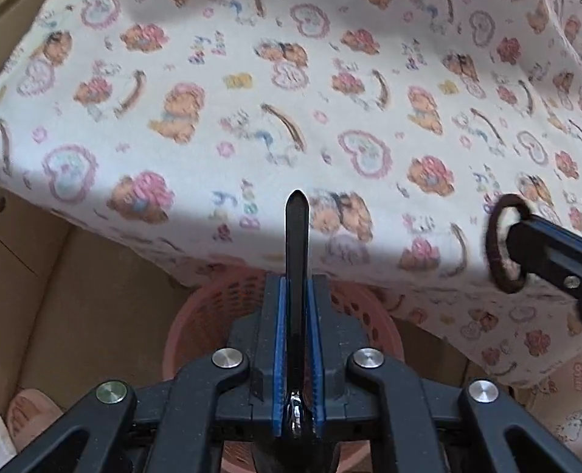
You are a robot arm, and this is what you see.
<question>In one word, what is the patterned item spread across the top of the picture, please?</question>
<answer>Cloth</answer>
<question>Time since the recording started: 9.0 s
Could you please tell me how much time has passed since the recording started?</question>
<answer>9.0 s have passed since the recording started.</answer>
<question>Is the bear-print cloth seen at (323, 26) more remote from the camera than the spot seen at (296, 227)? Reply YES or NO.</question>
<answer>YES</answer>
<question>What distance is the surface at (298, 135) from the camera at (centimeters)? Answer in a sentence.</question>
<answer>The surface at (298, 135) appears at a camera distance of 20.7 cm.</answer>
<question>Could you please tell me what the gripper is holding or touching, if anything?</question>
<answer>The gripper appears to be holding a long, slim, shiny black object between its jaws.</answer>
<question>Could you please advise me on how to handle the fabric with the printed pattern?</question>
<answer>Please pinch a fold of the fabric gently and lift it slowly so that it doesn't snag.</answer>
